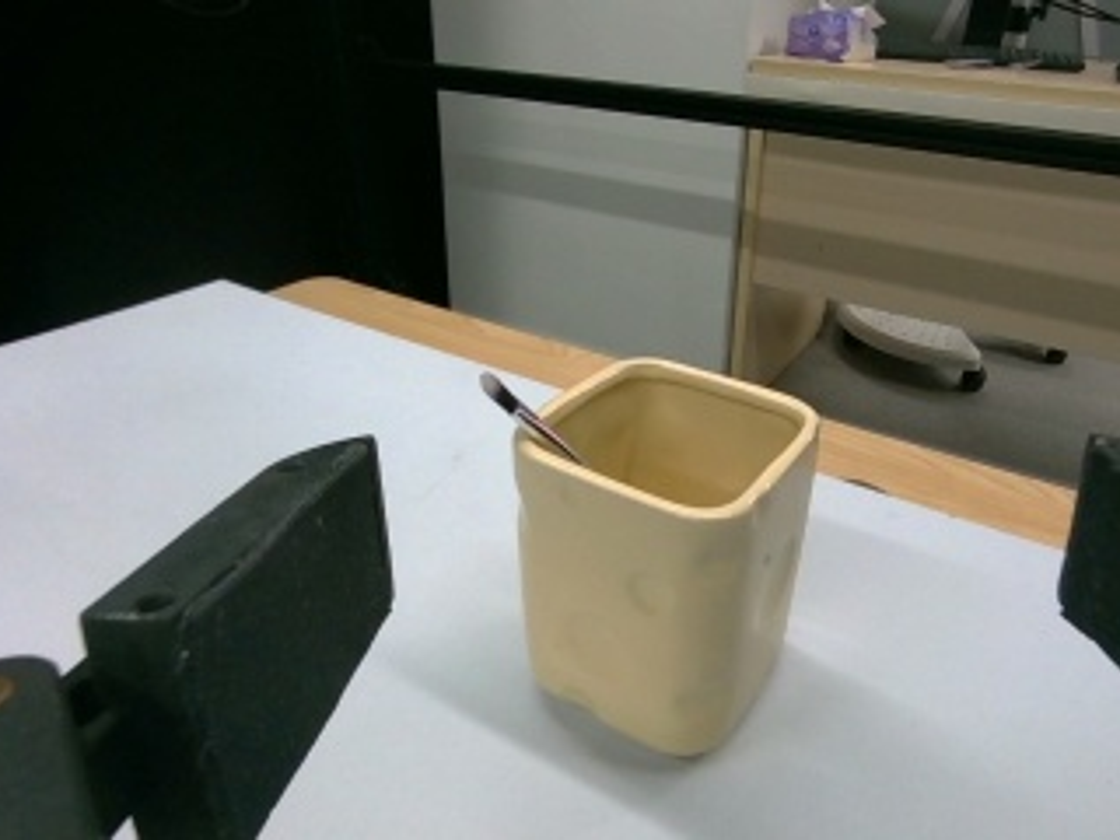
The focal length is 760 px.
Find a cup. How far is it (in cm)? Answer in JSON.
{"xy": [663, 530], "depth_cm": 20.8}
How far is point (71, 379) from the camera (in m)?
0.482
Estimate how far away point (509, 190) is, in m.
1.756
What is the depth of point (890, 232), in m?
1.376
